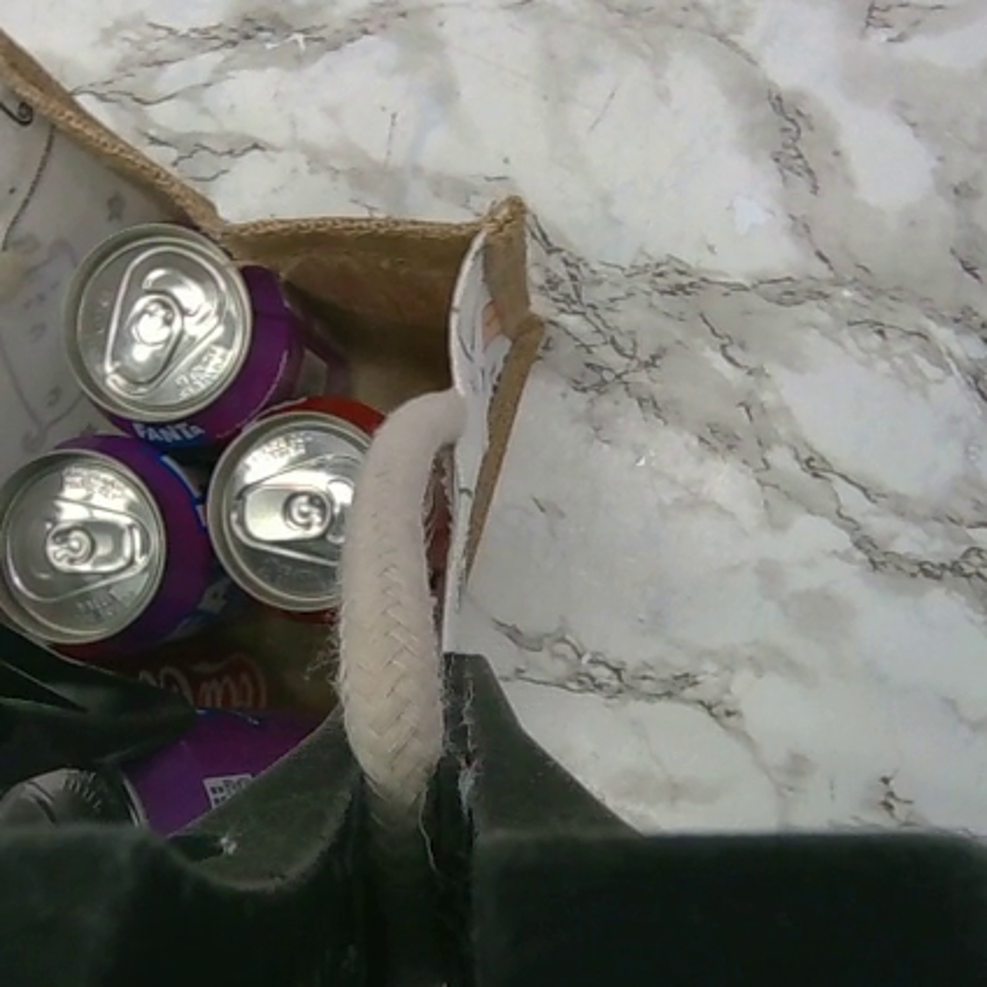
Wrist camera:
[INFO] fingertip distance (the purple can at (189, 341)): 14.4cm
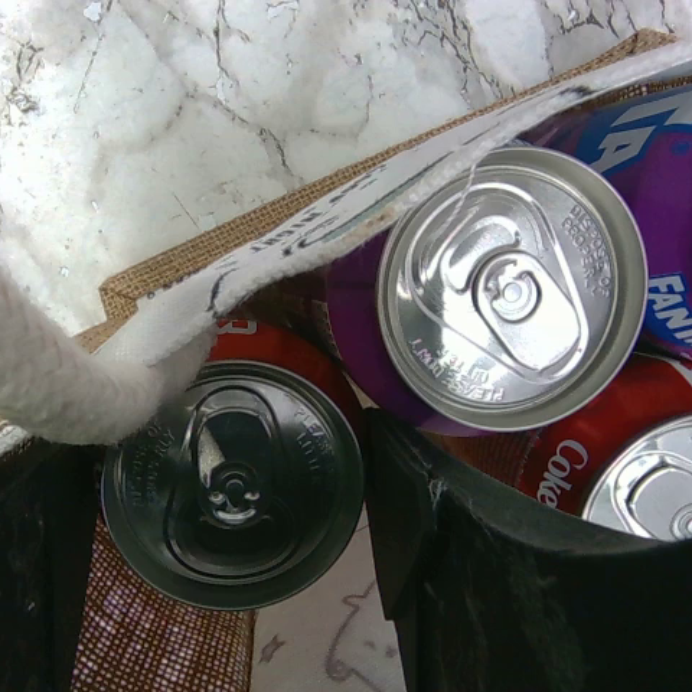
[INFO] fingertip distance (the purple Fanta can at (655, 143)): 11.1cm
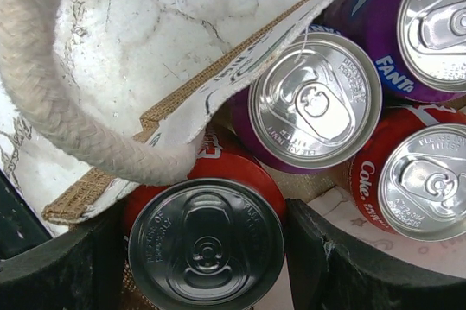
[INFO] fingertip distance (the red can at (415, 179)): 9.0cm
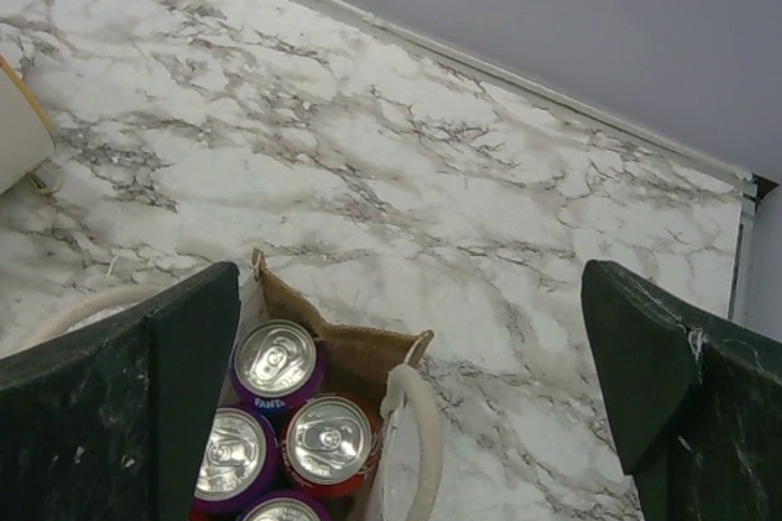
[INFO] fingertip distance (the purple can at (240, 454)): 27.6cm
